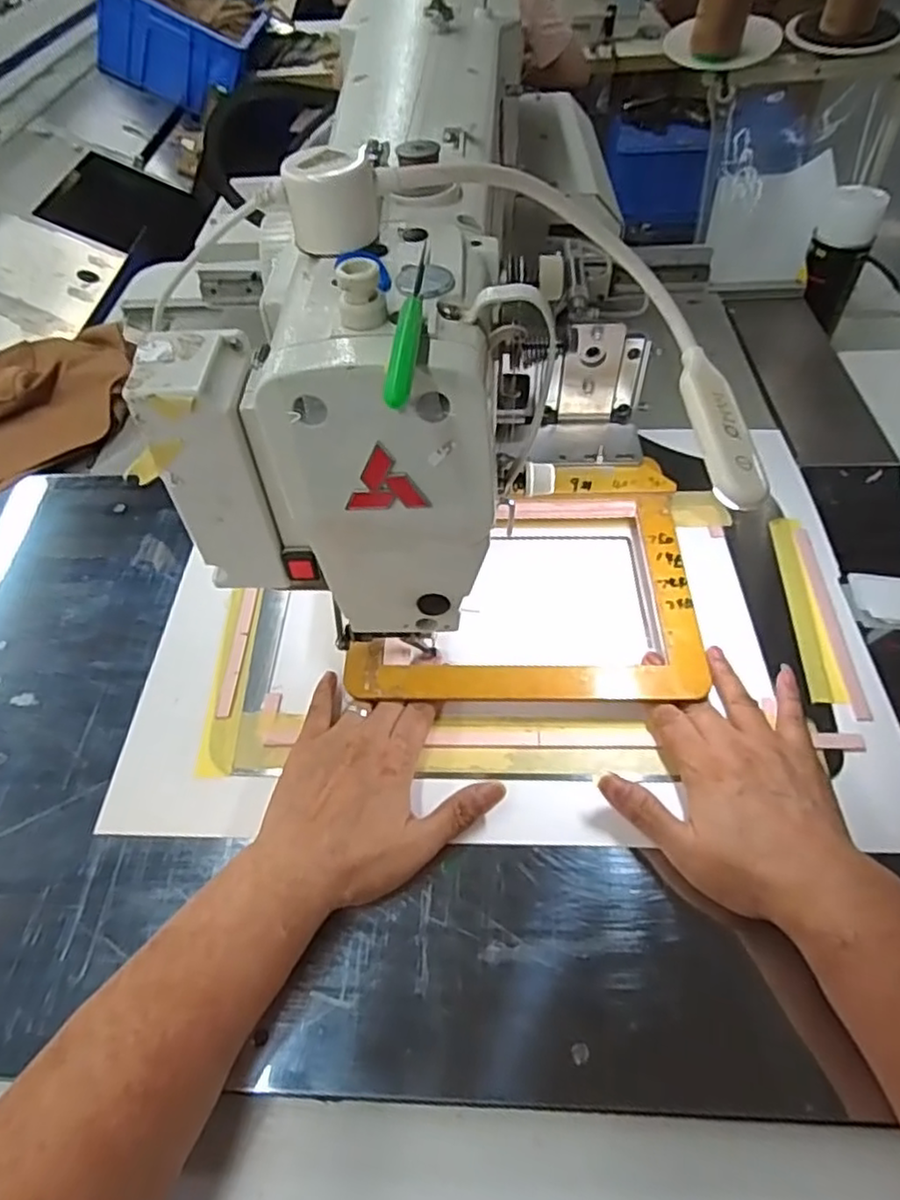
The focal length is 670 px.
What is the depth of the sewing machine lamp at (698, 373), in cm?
34.8
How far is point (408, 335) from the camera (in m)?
0.259
